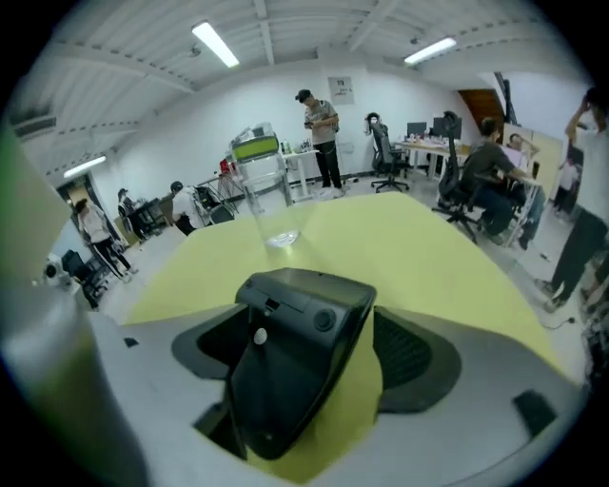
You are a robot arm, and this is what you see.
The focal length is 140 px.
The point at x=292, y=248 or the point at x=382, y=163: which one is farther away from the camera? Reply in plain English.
The point at x=382, y=163.
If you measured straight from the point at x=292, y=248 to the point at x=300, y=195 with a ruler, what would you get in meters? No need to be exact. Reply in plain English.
My estimate is 2.5 m.
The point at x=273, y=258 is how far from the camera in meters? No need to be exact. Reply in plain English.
Around 0.2 m.
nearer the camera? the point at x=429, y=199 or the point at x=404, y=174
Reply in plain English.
Should be the point at x=429, y=199.
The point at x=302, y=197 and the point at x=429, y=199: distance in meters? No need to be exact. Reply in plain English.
Estimated: 2.1 m.
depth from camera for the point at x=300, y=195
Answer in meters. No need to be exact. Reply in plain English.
Close to 2.6 m.
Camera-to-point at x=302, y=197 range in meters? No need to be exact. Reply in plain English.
It's 2.4 m away.
